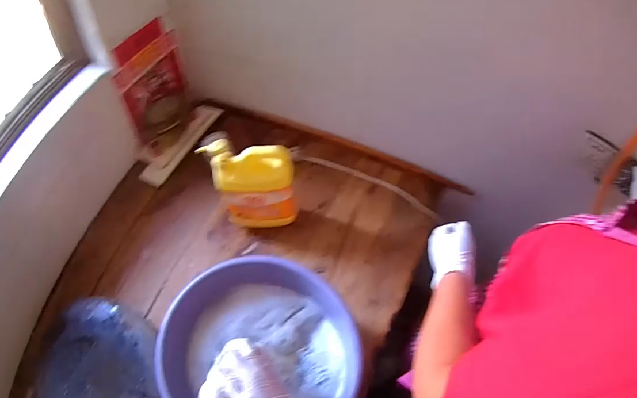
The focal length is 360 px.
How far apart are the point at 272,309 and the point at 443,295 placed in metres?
0.334

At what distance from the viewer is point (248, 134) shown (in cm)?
99.4

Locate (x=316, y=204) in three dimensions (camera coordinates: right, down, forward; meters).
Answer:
(-0.004, 0.014, 0.843)

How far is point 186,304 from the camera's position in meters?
0.576

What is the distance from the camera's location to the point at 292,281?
63.6 centimetres

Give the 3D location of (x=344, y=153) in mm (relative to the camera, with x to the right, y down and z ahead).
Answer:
(67, -121, 932)

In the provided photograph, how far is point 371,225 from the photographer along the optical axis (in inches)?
31.17

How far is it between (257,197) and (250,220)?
9.6 cm

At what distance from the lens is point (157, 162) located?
37.33 inches

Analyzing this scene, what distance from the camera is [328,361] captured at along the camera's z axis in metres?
0.596

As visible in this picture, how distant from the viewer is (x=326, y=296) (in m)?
0.592

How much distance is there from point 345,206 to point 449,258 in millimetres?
381

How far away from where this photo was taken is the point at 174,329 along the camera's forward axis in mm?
551

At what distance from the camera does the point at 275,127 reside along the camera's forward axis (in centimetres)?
99.7

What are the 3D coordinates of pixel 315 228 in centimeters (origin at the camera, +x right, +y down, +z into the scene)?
(-0.7, 6.7, 80.9)
